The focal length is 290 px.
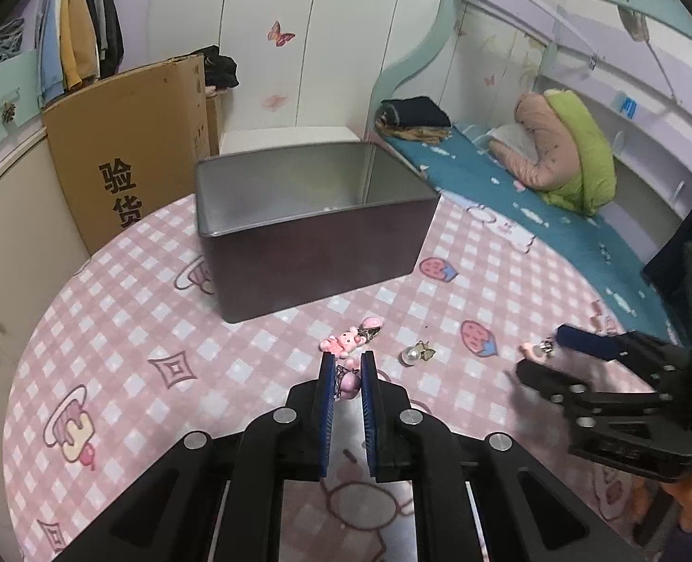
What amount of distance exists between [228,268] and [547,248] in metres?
0.328

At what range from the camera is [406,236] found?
0.184 metres

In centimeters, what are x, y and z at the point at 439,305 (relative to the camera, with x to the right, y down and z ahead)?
(6.7, 1.7, 20.1)

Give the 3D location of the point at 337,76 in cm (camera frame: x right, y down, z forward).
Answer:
(-4.5, -101.6, 119.3)

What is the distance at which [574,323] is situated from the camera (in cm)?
20.5

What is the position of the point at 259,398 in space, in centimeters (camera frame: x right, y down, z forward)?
(-4.6, 6.2, 14.1)

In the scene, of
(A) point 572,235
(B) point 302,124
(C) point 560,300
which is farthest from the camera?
(B) point 302,124

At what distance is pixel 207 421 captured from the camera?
0.415 feet

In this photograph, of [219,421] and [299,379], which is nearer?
[219,421]

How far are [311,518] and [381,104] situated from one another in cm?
156.9

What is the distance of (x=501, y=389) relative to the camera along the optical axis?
15.8cm

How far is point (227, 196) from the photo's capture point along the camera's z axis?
0.668 ft

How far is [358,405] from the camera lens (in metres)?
0.146

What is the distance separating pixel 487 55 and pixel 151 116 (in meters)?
1.738

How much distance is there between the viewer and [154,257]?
199mm

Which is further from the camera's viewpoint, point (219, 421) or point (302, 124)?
point (302, 124)

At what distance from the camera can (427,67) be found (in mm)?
1219

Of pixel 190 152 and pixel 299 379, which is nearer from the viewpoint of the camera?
pixel 299 379

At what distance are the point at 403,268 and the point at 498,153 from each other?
4.797 ft

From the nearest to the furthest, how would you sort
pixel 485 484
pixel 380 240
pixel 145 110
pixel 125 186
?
pixel 485 484 < pixel 380 240 < pixel 145 110 < pixel 125 186

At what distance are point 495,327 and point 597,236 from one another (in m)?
1.385

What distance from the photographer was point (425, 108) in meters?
1.213

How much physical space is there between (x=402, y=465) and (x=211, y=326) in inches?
5.62
